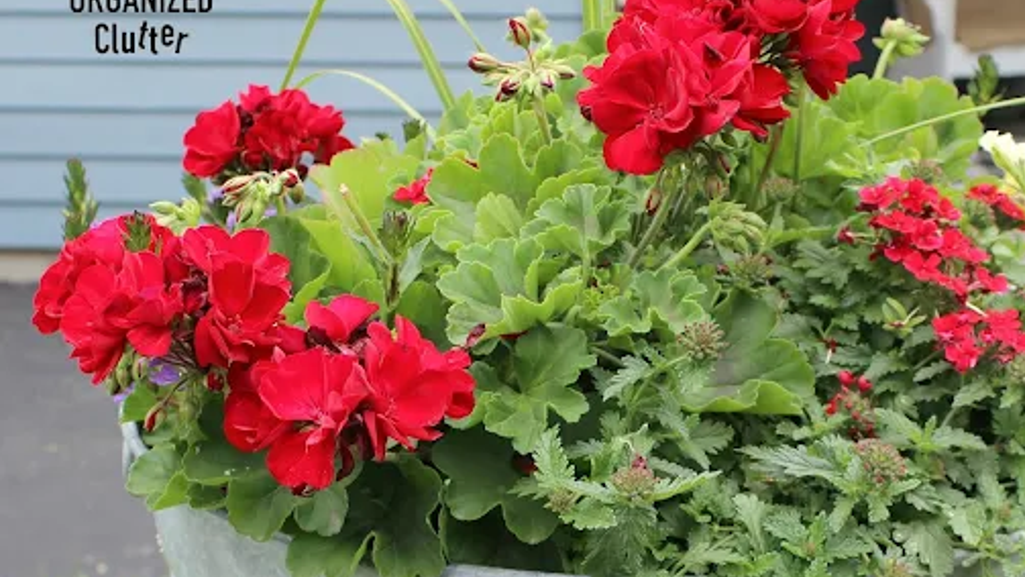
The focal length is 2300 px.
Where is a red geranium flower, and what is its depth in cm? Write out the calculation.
Position in the image: (263, 133)
Opposite edges: (186, 145), (343, 123)
Span in the image = √((343 - 186)² + (145 - 123)²) = 159 px
Real span ≈ 9.4 cm
Depth = focal length × real span / span in the image = 2300 × 9.4 / 159 = 136.0 cm
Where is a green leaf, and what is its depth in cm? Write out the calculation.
Position in the image: (504, 290)
Opposite edges: (445, 294), (579, 284)
Span in the image = √((579 - 445)² + (294 - 284)²) = 134 px
Real span ≈ 7.3 cm
Depth = focal length × real span / span in the image = 2300 × 7.3 / 134 = 125.3 cm
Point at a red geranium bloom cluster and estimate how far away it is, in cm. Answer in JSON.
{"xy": [718, 49], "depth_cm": 120.8}
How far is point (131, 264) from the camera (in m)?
1.192
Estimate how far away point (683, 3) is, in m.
1.244
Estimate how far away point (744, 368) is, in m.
1.261
